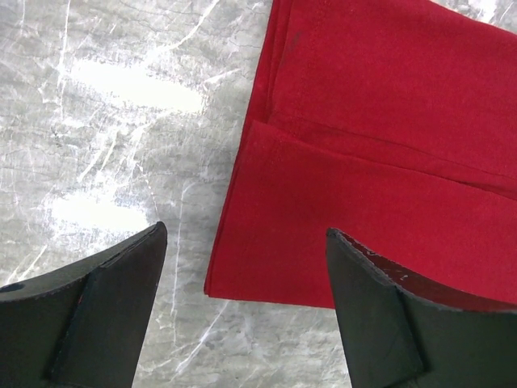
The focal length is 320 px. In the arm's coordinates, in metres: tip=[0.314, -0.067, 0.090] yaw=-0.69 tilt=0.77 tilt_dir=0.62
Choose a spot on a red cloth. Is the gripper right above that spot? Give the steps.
Red cloth: at (380, 132)
Spot straight below the gripper: (223, 205)
Gap right in the image ≈ 0.118 m
Gap up in the image ≈ 0.052 m
Image right, in the arm's axes = (cos(yaw), sin(yaw)) = (cos(-0.69), sin(-0.69)) = (0.771, -0.637)
Image up, in the arm's axes = (-sin(yaw), cos(yaw)) = (0.637, 0.771)
Move = gap right × image right + gap up × image up = 0.118 × (0.771, -0.637) + 0.052 × (0.637, 0.771) = (0.124, -0.035) m
Goal = tip + move = (0.314, -0.067) + (0.124, -0.035) = (0.438, -0.102) m
Length of the move = √(0.124² + (-0.035)²) = 0.129 m
Lined up (within 0.02 m)? 0.129 ≥ 0.02, so no
